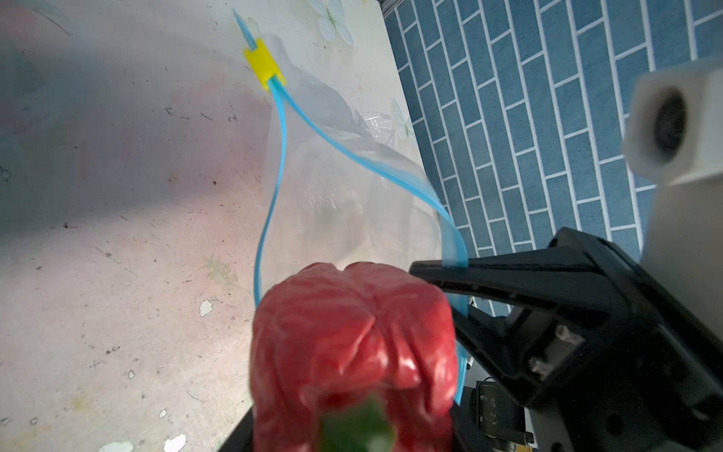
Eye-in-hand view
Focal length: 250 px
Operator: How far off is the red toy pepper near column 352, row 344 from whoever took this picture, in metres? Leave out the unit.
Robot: 0.061
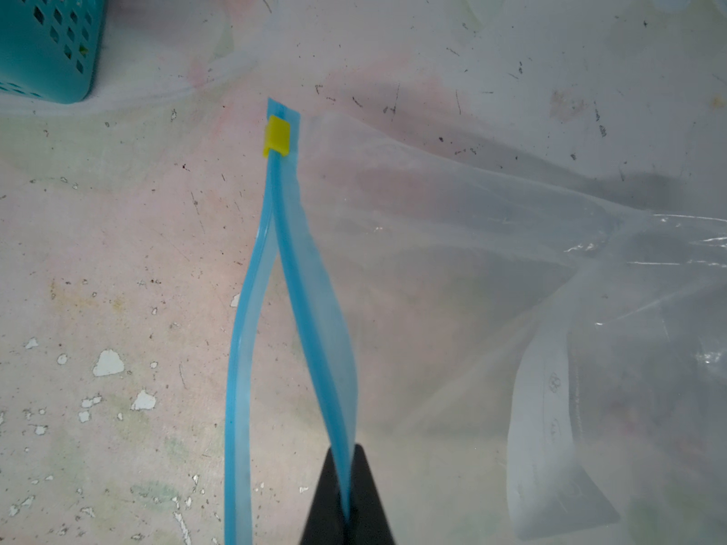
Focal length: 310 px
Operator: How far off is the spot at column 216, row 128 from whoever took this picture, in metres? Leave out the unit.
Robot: 0.225
